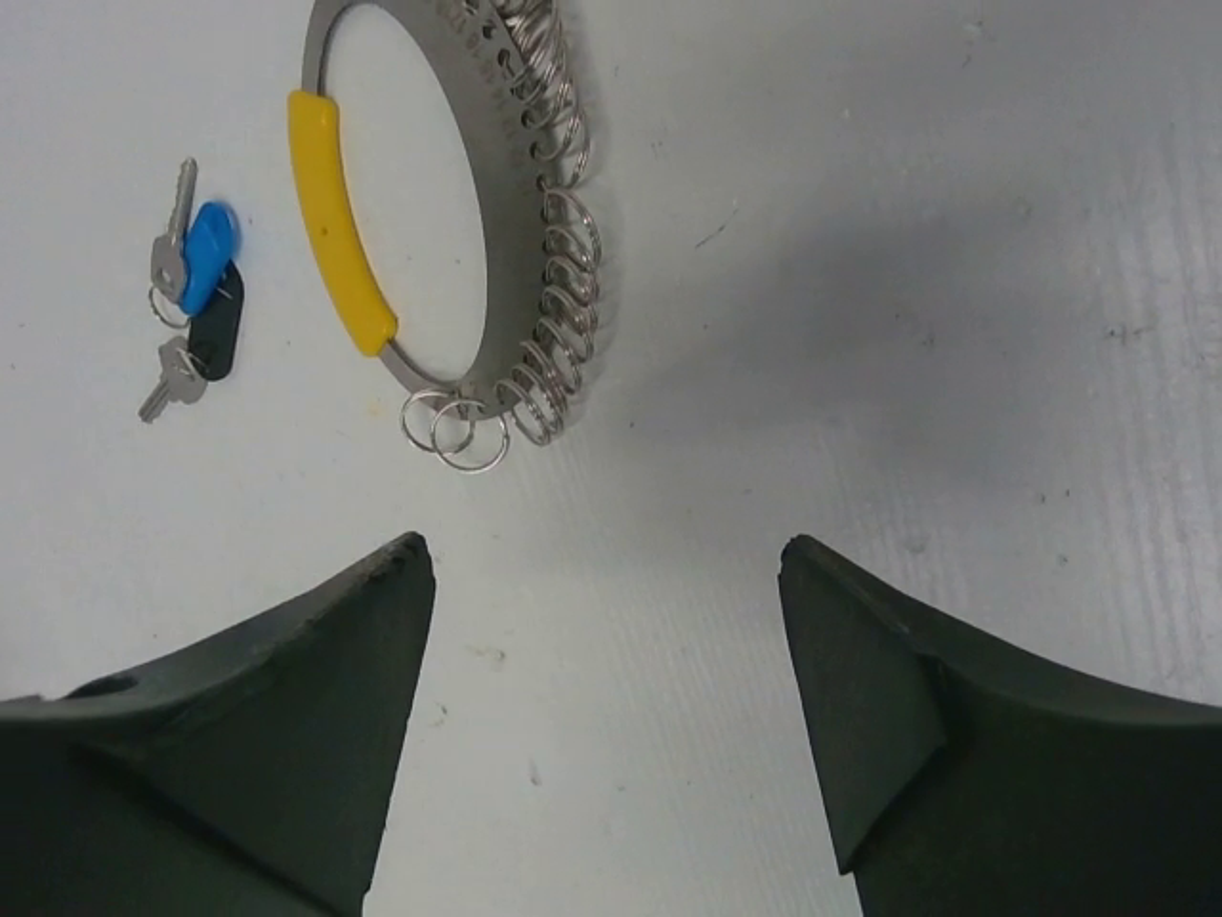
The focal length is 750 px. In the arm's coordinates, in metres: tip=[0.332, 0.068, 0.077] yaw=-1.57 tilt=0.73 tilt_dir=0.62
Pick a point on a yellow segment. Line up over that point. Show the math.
Yellow segment: at (338, 220)
Going straight down, the gripper lands at: (709, 472)
Offset right in the picture ≈ -0.123 m
Offset up in the picture ≈ 0.065 m
Picture right, in the arm's axes = (cos(yaw), sin(yaw)) = (cos(-1.57), sin(-1.57)) = (0.001, -1.000)
Picture up, in the arm's axes = (-sin(yaw), cos(yaw)) = (1.000, 0.001)
Move = offset right × picture right + offset up × picture up = -0.123 × (0.001, -1.000) + 0.065 × (1.000, 0.001) = (0.065, 0.123) m
Goal = tip + move = (0.332, 0.068) + (0.065, 0.123) = (0.397, 0.191) m
Length of the move = √(0.065² + 0.123²) = 0.139 m
Lined up already (within 0.02 m)? 0.139 ≥ 0.02, so no
